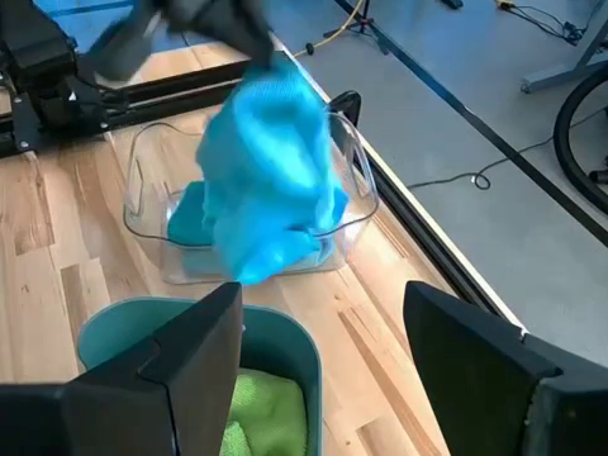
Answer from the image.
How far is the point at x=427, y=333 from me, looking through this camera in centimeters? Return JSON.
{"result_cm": 9}
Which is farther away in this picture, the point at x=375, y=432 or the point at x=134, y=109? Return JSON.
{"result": "point at x=134, y=109"}
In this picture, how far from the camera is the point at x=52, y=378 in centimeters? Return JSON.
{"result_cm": 39}
